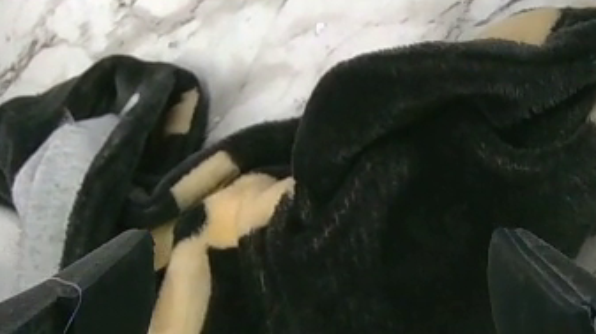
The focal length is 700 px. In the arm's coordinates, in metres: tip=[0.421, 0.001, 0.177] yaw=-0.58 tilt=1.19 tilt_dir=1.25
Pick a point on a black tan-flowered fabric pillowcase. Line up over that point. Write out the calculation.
Black tan-flowered fabric pillowcase: pixel (404, 172)
Spot straight below the gripper: (544, 276)
Gap right in the picture ≈ -0.021 m
Gap up in the picture ≈ 0.032 m
Picture right, in the arm's axes = (cos(yaw), sin(yaw)) = (cos(-0.58), sin(-0.58)) = (0.836, -0.548)
Picture up, in the arm's axes = (-sin(yaw), cos(yaw)) = (0.548, 0.836)
Move = gap right × picture right + gap up × picture up = -0.021 × (0.836, -0.548) + 0.032 × (0.548, 0.836) = (0.000, 0.038) m
New position = tip + move = (0.421, 0.001) + (0.000, 0.038) = (0.421, 0.039) m
Length of the move = √(0.000² + 0.038²) = 0.038 m
Lined up already (within 0.02 m)? 0.038 ≥ 0.02, so no
